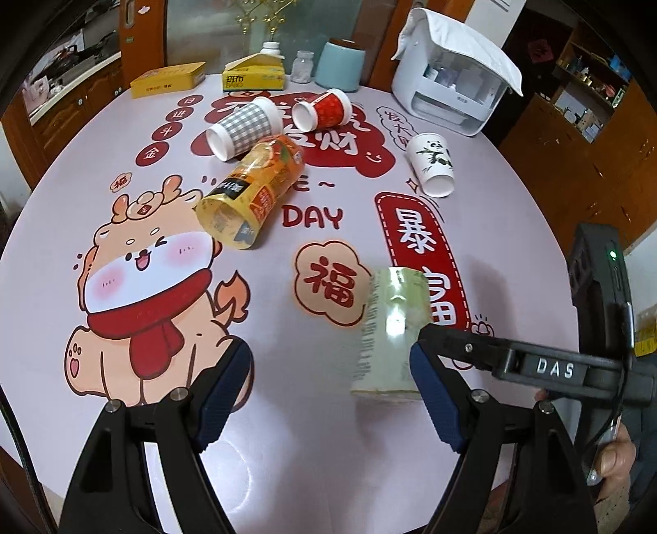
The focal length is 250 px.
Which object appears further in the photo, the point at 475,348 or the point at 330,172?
the point at 330,172

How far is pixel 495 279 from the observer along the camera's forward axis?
30.1 centimetres

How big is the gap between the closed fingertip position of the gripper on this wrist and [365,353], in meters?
0.05

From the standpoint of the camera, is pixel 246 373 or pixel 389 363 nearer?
pixel 246 373

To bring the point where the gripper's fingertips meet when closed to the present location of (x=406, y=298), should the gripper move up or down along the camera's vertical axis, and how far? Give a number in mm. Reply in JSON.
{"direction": "up", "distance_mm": 20}

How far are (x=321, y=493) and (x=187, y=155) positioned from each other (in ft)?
1.37

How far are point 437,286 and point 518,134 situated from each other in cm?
221.4

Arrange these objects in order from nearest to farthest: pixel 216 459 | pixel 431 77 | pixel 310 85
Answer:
pixel 216 459 → pixel 431 77 → pixel 310 85

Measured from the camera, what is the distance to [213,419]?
0.232 ft

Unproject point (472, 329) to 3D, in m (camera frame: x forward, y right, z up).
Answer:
(0.252, 0.166, -0.058)

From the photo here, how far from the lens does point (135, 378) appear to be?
0.513 feet

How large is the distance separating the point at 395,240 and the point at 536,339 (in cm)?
27.0

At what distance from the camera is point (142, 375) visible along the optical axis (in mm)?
160

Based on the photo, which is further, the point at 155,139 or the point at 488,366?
the point at 155,139

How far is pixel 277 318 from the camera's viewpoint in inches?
8.39

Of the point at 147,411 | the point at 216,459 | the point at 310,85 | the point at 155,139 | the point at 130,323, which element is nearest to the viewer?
the point at 147,411

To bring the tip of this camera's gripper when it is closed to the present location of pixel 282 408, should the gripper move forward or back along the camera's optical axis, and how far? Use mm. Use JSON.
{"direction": "forward", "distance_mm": 48}

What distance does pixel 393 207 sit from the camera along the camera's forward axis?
312mm

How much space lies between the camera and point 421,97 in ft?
1.49

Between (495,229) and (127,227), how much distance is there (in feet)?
1.75

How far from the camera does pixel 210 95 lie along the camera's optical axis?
1.258 feet

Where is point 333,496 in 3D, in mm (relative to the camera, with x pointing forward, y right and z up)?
(149, 5, -177)

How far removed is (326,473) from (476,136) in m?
0.85

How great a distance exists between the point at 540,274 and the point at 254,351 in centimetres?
48.5

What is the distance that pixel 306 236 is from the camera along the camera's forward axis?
25.9cm

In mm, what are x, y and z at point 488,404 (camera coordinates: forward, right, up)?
(65, 55, -43)

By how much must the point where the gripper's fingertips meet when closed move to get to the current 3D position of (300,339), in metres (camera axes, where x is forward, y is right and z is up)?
(0.078, -0.022, -0.016)
